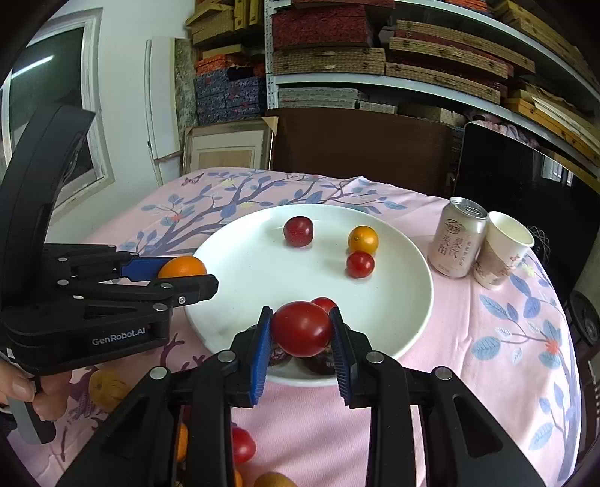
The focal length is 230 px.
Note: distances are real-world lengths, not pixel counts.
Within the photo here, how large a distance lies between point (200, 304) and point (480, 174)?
99.7cm

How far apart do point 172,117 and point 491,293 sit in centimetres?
164.1

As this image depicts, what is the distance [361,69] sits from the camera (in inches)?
28.33

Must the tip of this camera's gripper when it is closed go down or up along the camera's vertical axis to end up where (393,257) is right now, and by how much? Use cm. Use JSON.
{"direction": "up", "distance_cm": 3.5}

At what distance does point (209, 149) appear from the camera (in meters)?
1.158

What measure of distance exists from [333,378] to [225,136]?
4.210ft

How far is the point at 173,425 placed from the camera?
0.051 metres

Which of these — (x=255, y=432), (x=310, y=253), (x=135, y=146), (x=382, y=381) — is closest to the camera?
(x=382, y=381)

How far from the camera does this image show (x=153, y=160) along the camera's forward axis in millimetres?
1107

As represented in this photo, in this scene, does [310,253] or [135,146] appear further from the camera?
[135,146]

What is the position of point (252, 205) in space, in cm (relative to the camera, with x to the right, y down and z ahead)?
(-8.8, -9.2, 40.8)

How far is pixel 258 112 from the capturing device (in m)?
1.088

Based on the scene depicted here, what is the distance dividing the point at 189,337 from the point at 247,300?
7.2 cm

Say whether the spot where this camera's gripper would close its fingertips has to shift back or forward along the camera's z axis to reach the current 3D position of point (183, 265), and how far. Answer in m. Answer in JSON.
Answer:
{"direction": "forward", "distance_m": 0.021}

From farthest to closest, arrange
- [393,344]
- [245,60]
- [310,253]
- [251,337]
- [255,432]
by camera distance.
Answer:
[245,60] → [310,253] → [393,344] → [255,432] → [251,337]

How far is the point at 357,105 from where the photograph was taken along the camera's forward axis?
88.7 centimetres

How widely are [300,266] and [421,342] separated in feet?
0.514

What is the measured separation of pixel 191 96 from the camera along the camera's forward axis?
3.713ft

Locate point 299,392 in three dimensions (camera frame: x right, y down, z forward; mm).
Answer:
(-1, 107, 158)

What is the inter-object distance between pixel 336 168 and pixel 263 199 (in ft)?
2.296

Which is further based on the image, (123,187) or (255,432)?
(123,187)

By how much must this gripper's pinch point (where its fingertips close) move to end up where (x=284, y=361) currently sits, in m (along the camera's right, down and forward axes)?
(-0.014, 0.042, 0.029)

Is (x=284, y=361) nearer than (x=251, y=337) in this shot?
No

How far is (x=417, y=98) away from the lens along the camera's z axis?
2.639 feet

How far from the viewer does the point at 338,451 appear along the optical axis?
118mm

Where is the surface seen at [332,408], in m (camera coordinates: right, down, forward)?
(0.023, 0.115, 0.146)

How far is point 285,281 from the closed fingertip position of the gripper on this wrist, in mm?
124
